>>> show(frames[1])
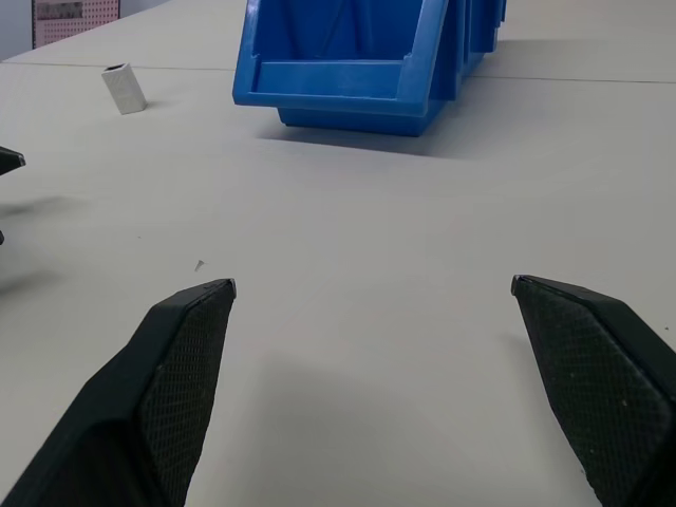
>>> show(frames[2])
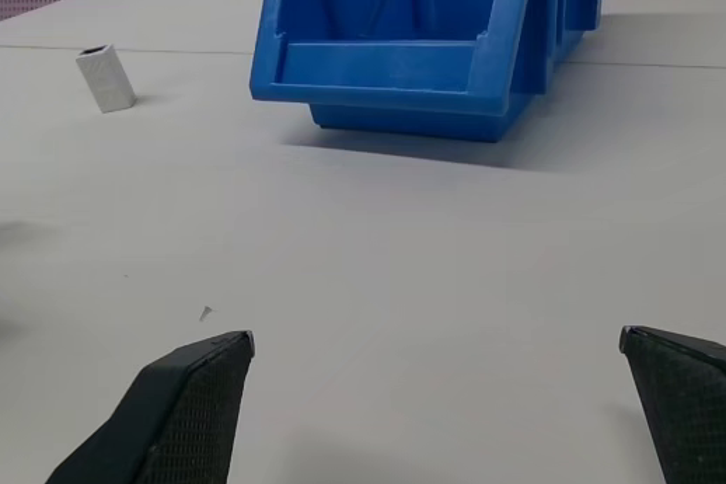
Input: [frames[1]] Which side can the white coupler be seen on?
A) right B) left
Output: B) left
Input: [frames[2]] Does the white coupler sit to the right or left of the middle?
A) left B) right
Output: A) left
